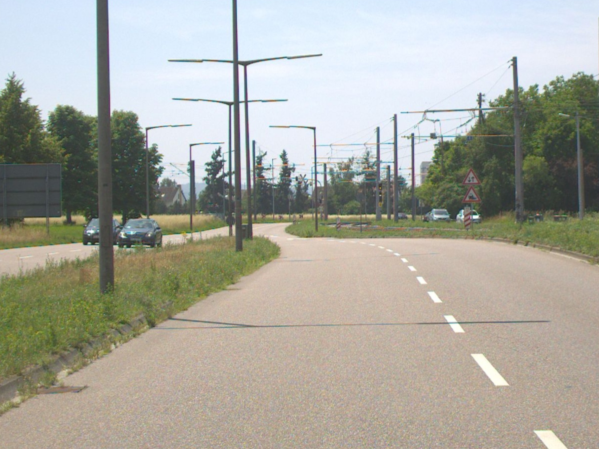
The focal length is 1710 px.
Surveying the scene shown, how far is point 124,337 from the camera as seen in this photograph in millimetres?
18922

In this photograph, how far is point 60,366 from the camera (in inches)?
595

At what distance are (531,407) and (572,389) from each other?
4.18 feet

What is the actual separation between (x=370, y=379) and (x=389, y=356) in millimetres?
2174

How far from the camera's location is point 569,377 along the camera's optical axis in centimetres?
1470

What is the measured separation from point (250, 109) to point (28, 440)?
43051 millimetres

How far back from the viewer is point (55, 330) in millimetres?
17491

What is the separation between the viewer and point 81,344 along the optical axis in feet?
57.8

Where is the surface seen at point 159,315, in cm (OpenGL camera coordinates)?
(-184, -120, -2275)

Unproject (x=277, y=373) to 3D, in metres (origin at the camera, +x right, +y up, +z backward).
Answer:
(-0.19, -1.33, -15.40)

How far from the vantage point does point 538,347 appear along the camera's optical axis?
1758 cm

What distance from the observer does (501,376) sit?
14.8 meters

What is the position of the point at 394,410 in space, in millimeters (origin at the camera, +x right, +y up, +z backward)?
(694, -1347, -12480)

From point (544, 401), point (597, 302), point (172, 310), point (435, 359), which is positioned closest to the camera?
point (544, 401)

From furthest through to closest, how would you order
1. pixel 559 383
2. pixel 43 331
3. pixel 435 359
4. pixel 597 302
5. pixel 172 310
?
pixel 597 302, pixel 172 310, pixel 43 331, pixel 435 359, pixel 559 383

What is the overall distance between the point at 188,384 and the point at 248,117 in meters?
39.5

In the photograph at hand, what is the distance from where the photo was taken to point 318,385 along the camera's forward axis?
1426cm

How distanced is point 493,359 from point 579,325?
427cm

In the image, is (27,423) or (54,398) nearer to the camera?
(27,423)

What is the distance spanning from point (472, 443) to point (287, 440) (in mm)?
1190

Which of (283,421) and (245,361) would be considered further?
(245,361)

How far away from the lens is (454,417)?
39.6 ft
